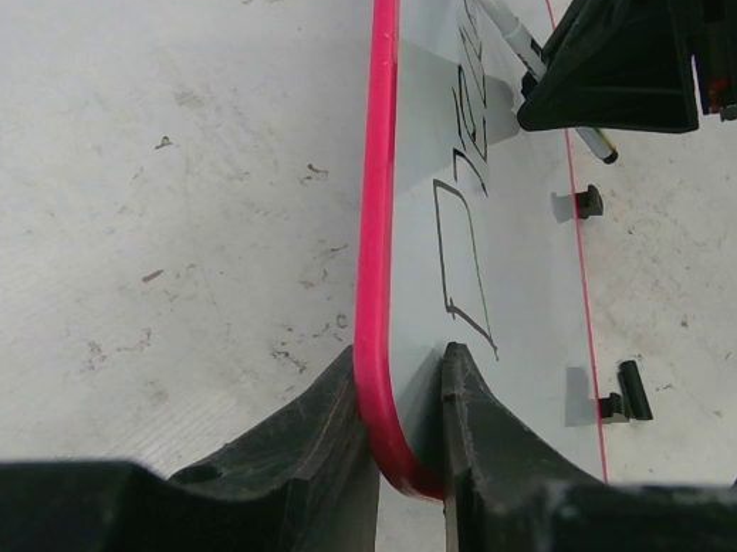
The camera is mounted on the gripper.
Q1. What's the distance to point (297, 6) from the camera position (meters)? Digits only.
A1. 0.477

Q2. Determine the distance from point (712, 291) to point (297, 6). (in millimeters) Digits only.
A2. 393

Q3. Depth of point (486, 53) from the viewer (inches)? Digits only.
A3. 9.6

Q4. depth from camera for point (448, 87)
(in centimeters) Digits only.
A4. 18.6

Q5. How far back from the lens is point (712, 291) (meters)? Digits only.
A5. 0.464

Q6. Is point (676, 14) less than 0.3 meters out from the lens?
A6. yes

